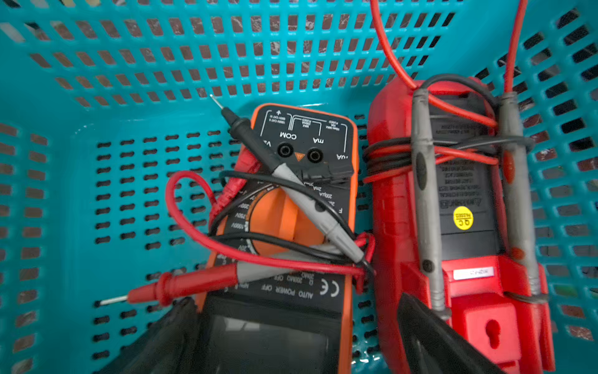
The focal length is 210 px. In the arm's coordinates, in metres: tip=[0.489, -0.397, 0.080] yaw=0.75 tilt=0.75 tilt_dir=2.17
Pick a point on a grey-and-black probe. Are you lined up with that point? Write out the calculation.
Grey-and-black probe: pixel (305, 203)
Where the gripper would land if lowered straight down: (296, 300)
Gap right in the image ≈ 0.003 m
Gap up in the image ≈ 0.043 m
Image right, in the arm's axes = (cos(yaw), sin(yaw)) = (cos(0.75), sin(0.75)) = (0.732, 0.682)
Image up, in the arm's axes = (-sin(yaw), cos(yaw)) = (-0.682, 0.732)
Move = gap right × image right + gap up × image up = 0.003 × (0.732, 0.682) + 0.043 × (-0.682, 0.732) = (-0.027, 0.034) m
New position = tip + move = (0.489, -0.397) + (-0.027, 0.034) = (0.462, -0.363) m
Distance to move = √((-0.027)² + 0.034²) = 0.043 m
Lined up (within 0.02 m)? 0.043 ≥ 0.02, so no
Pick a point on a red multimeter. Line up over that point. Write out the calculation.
Red multimeter: pixel (453, 211)
Where the gripper would land if lowered straight down: (296, 300)
Gap right in the image ≈ 0.088 m
Gap up in the image ≈ 0.041 m
Image right, in the arm's axes = (cos(yaw), sin(yaw)) = (cos(0.75), sin(0.75)) = (0.732, 0.682)
Image up, in the arm's axes = (-sin(yaw), cos(yaw)) = (-0.682, 0.732)
Move = gap right × image right + gap up × image up = 0.088 × (0.732, 0.682) + 0.041 × (-0.682, 0.732) = (0.036, 0.090) m
New position = tip + move = (0.489, -0.397) + (0.036, 0.090) = (0.525, -0.307) m
Distance to move = √(0.036² + 0.090²) = 0.097 m
Lined up before moving (within 0.02 m)? 0.097 ≥ 0.02, so no
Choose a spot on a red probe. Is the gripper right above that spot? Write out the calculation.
Red probe: pixel (181, 287)
Where the gripper would land if lowered straight down: (296, 300)
Gap right in the image ≈ -0.051 m
Gap up in the image ≈ 0.008 m
Image right, in the arm's axes = (cos(yaw), sin(yaw)) = (cos(0.75), sin(0.75)) = (0.732, 0.682)
Image up, in the arm's axes = (-sin(yaw), cos(yaw)) = (-0.682, 0.732)
Move = gap right × image right + gap up × image up = -0.051 × (0.732, 0.682) + 0.008 × (-0.682, 0.732) = (-0.043, -0.029) m
New position = tip + move = (0.489, -0.397) + (-0.043, -0.029) = (0.446, -0.426) m
Distance to move = √((-0.043)² + (-0.029)²) = 0.052 m
Lined up (within 0.02 m)? 0.052 ≥ 0.02, so no
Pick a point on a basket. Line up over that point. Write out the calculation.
Basket: pixel (130, 64)
Where the gripper would land if lowered straight down: (296, 300)
Gap right in the image ≈ -0.097 m
Gap up in the image ≈ 0.120 m
Image right, in the arm's axes = (cos(yaw), sin(yaw)) = (cos(0.75), sin(0.75)) = (0.732, 0.682)
Image up, in the arm's axes = (-sin(yaw), cos(yaw)) = (-0.682, 0.732)
Move = gap right × image right + gap up × image up = -0.097 × (0.732, 0.682) + 0.120 × (-0.682, 0.732) = (-0.153, 0.022) m
New position = tip + move = (0.489, -0.397) + (-0.153, 0.022) = (0.336, -0.375) m
Distance to move = √((-0.153)² + 0.022²) = 0.155 m
Lined up before moving (within 0.02 m)? 0.155 ≥ 0.02, so no
